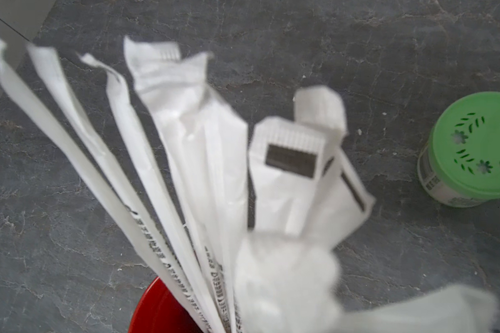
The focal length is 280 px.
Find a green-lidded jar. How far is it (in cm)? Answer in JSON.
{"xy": [486, 153], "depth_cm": 18.5}
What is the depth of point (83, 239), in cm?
30.7
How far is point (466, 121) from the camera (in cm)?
19.1
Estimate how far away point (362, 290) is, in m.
0.232
